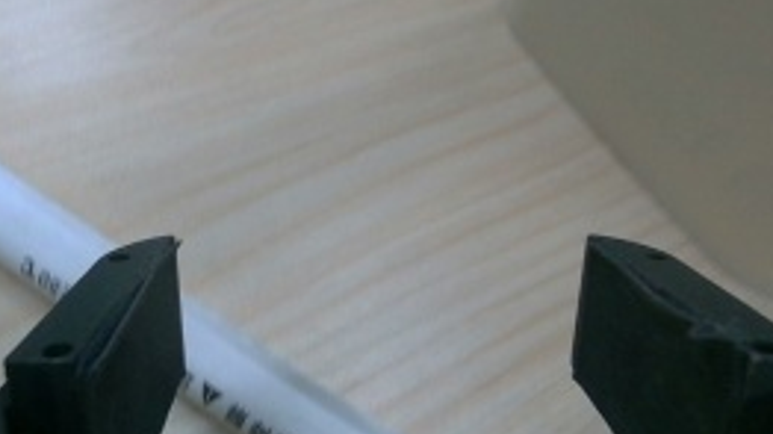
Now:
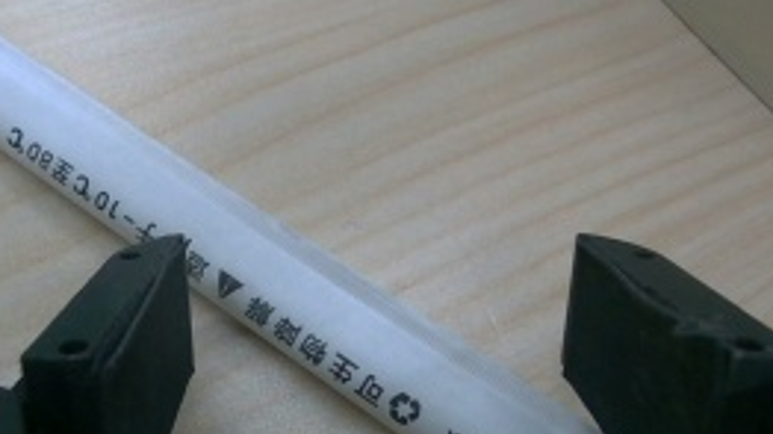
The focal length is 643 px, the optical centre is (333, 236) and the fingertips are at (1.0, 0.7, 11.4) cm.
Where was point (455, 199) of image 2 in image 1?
[399, 303]
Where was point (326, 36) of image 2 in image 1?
[289, 157]
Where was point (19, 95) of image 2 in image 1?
[26, 223]
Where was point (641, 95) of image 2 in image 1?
[559, 202]
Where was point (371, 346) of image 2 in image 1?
out of view
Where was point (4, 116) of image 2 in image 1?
[15, 243]
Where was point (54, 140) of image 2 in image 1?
[60, 268]
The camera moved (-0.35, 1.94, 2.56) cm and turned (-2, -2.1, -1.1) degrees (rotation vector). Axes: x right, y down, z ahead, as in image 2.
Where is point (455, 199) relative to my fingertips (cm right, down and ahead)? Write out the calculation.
Match in image 1: (399, 303)
Lens distortion: small
Without the rotation = (399, 303) rotated by (2, 2.1, 1.1) degrees = (422, 282)
Parallax in y = 282 - 199 = 83 px
Pixels from centre = 282 - 236 = 46 px
Depth = (focal length × move down - pixels from centre × move ahead) / parallax = (643 × 1.94 - 46 × 2.56) / 83 = (1247.42 - 117.76) / 83 = 1129.66 / 83 = 13.6 cm
Right of the camera = (x - centre x) × depth / focal length = (455 - 333) × 13.6 / 643 = 2.6 cm
Down from the camera = (y - centre y) × depth / focal length = (199 - 236) × 13.6 / 643 = -0.8 cm
From the fingertips = (right, down, depth) - fingertips = (2.6, -0.8, 13.6) - (1.0, 0.7, 11.4) = (1.6, -1.5, 2.2) cm
Between the fingers? no
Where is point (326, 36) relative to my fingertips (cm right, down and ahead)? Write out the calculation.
Match in image 1: (289, 157)
Lens distortion: small
Without the rotation = (289, 157) rotated by (2, 2.1, 1.1) degrees = (314, 134)
Parallax in y = 134 - 36 = 98 px
Pixels from centre = 134 - 236 = -102 px
Depth = (focal length × move down - pixels from centre × move ahead) / parallax = (643 × 1.94 - (-102) × 2.56) / 98 = (1247.42 - (-261.12)) / 98 = 1508.54 / 98 = 15.4 cm
Right of the camera = (x - centre x) × depth / focal length = (326 - 333) × 15.4 / 643 = -0.2 cm
Down from the camera = (y - centre y) × depth / focal length = (36 - 236) × 15.4 / 643 = -4.8 cm
From the fingertips = (right, down, depth) - fingertips = (-0.2, -4.8, 15.4) - (1.0, 0.7, 11.4) = (-1.2, -5.5, 4.0) cm
Between the fingers? no
